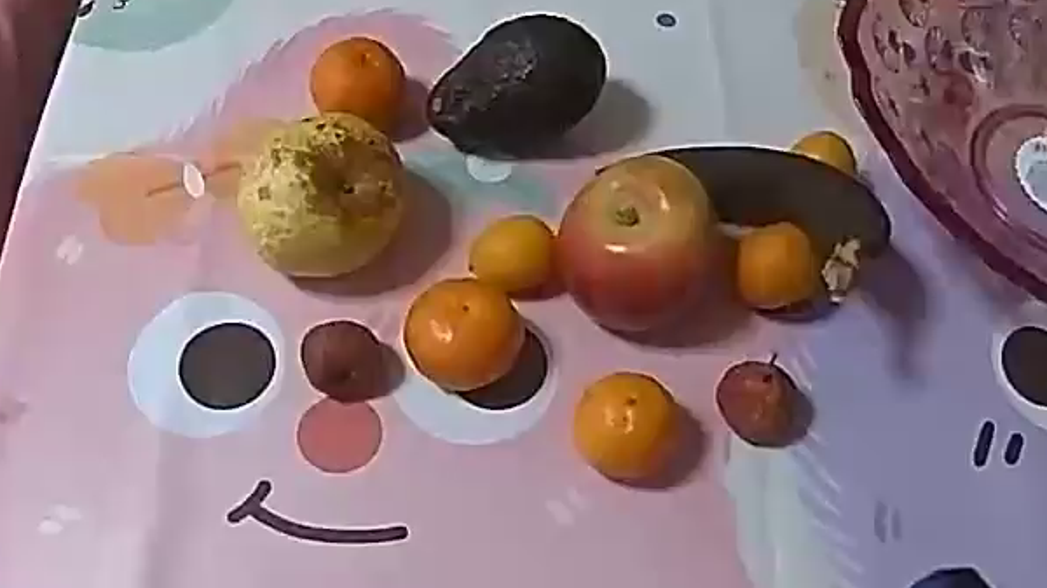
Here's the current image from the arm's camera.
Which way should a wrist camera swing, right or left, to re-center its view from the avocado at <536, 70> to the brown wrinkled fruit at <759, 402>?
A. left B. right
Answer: B
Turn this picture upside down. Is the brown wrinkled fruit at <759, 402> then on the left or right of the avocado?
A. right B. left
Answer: B
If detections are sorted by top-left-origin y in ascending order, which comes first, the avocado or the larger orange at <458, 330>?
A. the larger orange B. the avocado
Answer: B
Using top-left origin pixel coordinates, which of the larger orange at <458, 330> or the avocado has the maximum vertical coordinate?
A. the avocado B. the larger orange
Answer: B
